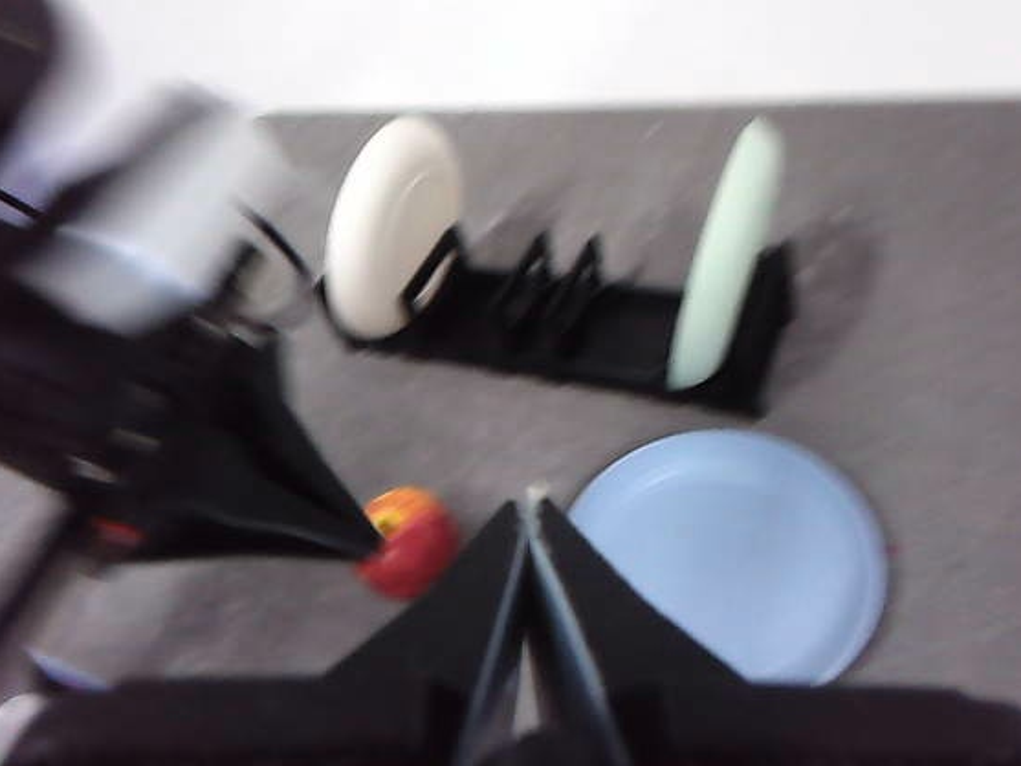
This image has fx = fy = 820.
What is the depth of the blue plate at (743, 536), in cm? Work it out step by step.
True size ≈ 18.8 cm
Opposite edges: (638, 450), (867, 639)
Size in the image = √((867 - 638)² + (639 - 450)²) = 297 px
Depth = focal length · true size / size in the image = 820 · 18.8 / 297 = 51.9 cm
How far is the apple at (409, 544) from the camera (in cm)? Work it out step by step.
True size ≈ 7.3 cm
Opposite edges: (403, 597), (416, 488)
Size in the image = √((416 - 403)² + (597 - 488)²) = 110 px
Depth = focal length · true size / size in the image = 820 · 7.3 / 110 = 54.4 cm
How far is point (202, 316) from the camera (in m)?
0.264
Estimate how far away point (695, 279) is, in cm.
50.2
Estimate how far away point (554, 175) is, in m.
0.898
